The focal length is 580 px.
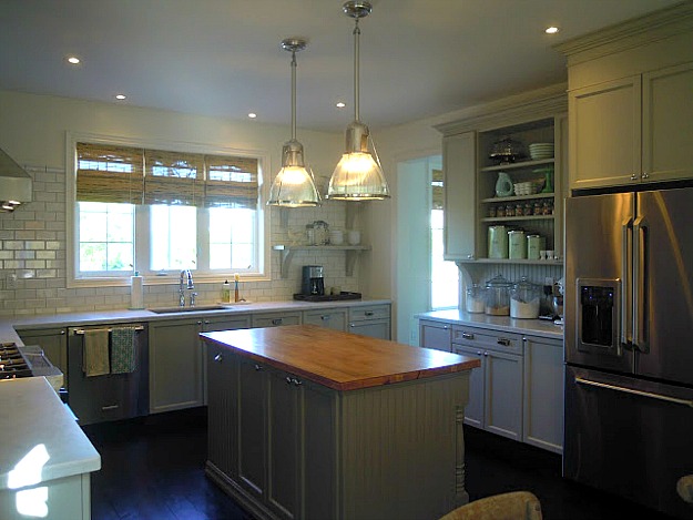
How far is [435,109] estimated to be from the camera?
205 inches

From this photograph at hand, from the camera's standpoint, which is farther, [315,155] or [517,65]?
[315,155]

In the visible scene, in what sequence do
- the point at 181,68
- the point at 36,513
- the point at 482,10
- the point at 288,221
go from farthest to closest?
the point at 288,221
the point at 181,68
the point at 482,10
the point at 36,513

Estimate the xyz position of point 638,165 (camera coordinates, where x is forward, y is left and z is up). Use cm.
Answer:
(321, -161, 52)

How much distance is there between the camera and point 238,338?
3416 mm

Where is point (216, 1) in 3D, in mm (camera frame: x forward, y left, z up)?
(2945, 660, 1315)

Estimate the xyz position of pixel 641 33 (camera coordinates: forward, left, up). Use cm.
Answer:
(318, -162, 124)

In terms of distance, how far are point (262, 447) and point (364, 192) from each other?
4.67ft

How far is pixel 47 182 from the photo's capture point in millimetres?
4719

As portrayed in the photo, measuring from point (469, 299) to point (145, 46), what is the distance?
3148 millimetres

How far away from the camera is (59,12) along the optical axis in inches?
121

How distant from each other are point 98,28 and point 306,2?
1.24 meters

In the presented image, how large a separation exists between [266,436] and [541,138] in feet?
10.5

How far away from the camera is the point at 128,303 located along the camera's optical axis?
200 inches

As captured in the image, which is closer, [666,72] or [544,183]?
[666,72]

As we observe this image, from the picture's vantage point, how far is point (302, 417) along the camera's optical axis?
2.67 m

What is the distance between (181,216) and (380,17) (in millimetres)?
3007

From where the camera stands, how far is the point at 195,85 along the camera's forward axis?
4.41 meters

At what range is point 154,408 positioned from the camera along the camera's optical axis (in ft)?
15.1

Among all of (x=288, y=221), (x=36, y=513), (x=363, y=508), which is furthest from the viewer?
(x=288, y=221)

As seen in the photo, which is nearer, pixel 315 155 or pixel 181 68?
pixel 181 68

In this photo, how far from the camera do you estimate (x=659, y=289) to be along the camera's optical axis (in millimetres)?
3027

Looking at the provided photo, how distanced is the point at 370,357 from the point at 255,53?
6.96 ft
